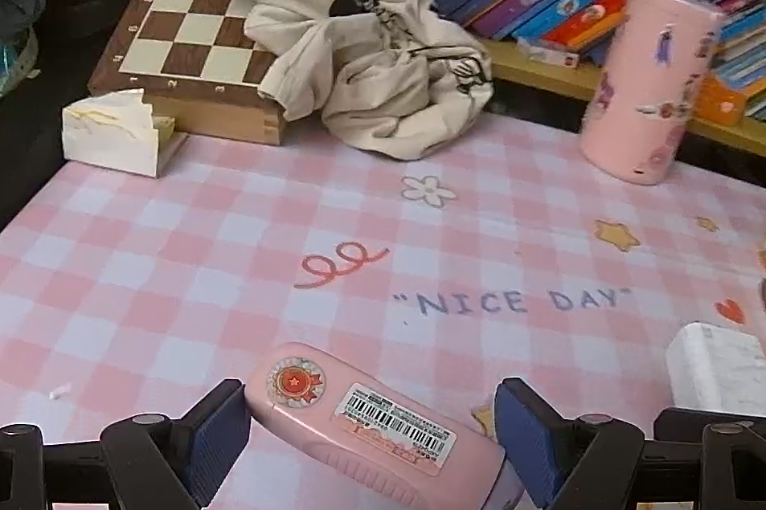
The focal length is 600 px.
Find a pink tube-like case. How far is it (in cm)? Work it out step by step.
Pixel: (332, 411)
Edges: (360, 483), (406, 396)
Size in pixels = √((406 − 360)² + (483 − 396)²) = 98 px
True size ≈ 2.3 cm
Distance from the camera = focal length × true size ÷ size in pixels = 600 × 2.3 ÷ 98 = 14.1 cm
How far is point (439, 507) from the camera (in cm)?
12.6
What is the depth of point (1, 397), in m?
0.233
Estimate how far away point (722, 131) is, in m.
0.527
